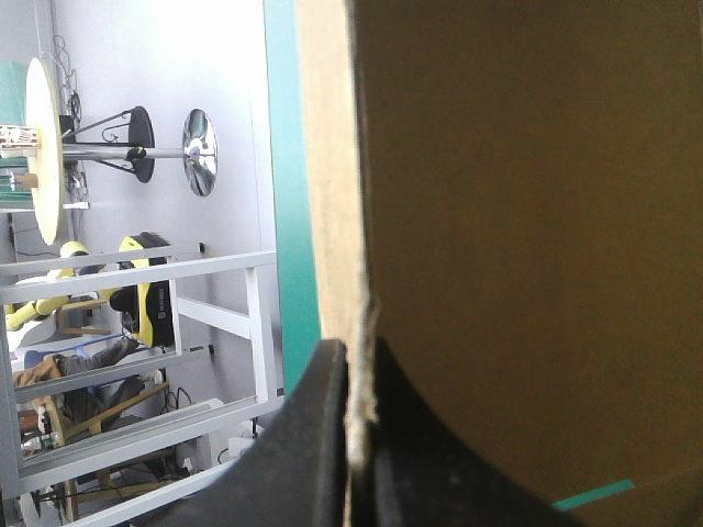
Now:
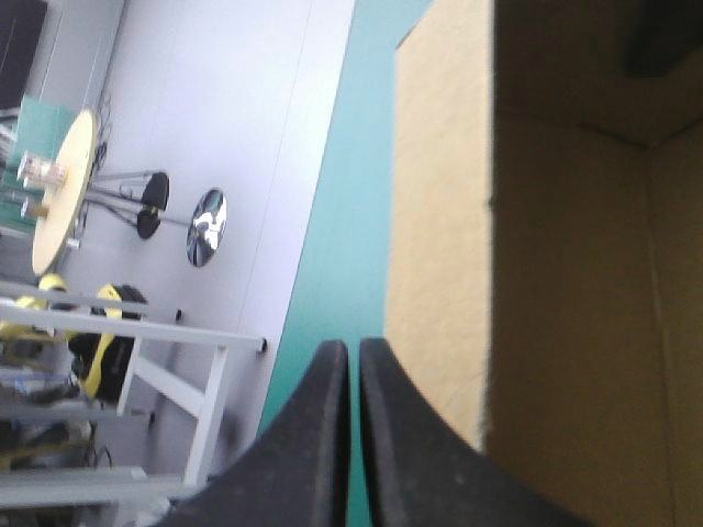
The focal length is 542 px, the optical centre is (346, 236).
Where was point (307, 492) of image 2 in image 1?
on the gripper
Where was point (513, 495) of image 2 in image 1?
on the gripper
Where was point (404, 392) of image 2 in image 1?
on the gripper
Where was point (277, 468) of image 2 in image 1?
on the gripper
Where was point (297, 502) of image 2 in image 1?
on the gripper
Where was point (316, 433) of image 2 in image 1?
on the gripper
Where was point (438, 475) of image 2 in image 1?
on the gripper
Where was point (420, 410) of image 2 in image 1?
on the gripper
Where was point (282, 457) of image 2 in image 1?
on the gripper
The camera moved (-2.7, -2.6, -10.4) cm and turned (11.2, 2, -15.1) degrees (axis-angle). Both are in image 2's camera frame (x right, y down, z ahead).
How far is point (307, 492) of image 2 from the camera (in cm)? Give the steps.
Same point in image 1: it moves with the camera, so can't triangulate
Estimated depth ~ 6.5 cm
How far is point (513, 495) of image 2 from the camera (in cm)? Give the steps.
Same point in image 1: it moves with the camera, so can't triangulate
Estimated depth ~ 6.3 cm
